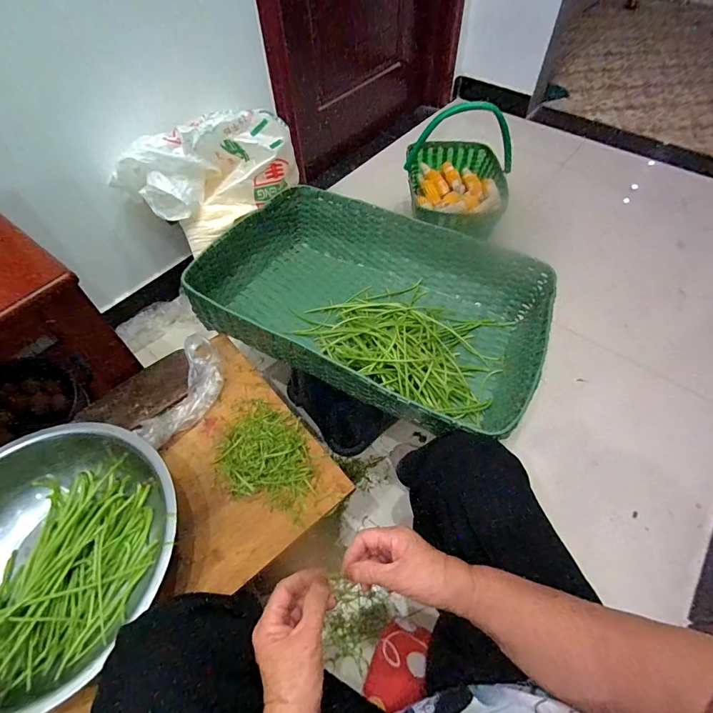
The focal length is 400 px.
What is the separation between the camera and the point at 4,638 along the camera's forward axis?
0.480 m

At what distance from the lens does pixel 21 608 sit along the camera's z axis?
19.22 inches

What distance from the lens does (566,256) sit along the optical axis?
1696mm

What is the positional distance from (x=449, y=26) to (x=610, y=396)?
1.460m

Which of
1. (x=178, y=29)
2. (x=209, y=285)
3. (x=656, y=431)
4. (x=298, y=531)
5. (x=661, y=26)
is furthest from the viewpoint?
(x=661, y=26)

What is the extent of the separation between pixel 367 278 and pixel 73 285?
0.584 m

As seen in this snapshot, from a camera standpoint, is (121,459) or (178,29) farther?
(178,29)

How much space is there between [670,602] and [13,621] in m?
1.032

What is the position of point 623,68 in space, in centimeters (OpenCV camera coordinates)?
(127.2, -137.1, 190.8)

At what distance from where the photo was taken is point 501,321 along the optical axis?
90.4 cm

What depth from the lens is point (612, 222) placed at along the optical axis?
1.515 meters

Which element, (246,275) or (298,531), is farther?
(246,275)

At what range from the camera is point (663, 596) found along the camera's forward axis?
744 mm

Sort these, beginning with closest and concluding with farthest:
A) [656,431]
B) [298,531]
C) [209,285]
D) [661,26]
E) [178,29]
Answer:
[298,531]
[209,285]
[178,29]
[656,431]
[661,26]

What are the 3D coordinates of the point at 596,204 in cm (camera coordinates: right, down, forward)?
(92.3, -58.3, 153.7)

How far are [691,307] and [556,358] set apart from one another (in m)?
0.595

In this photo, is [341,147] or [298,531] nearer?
[298,531]

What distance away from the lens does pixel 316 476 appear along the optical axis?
2.057ft

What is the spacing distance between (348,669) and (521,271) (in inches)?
32.27

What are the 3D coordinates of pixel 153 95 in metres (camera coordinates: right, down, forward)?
(-0.474, -0.608, 0.933)

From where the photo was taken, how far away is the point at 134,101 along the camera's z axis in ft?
3.012

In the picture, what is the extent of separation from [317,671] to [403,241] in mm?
816

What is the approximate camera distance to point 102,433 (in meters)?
0.573
